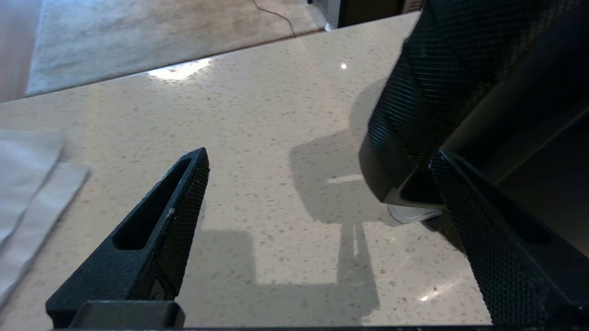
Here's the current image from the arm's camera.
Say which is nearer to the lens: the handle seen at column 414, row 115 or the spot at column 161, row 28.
the handle seen at column 414, row 115
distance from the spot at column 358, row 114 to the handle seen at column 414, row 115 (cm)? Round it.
17 centimeters
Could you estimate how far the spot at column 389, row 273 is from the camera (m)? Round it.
0.19 meters
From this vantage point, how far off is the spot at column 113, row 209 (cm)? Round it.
22 centimeters
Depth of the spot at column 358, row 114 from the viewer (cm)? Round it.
26 centimeters
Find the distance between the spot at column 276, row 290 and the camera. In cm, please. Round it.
19 centimeters
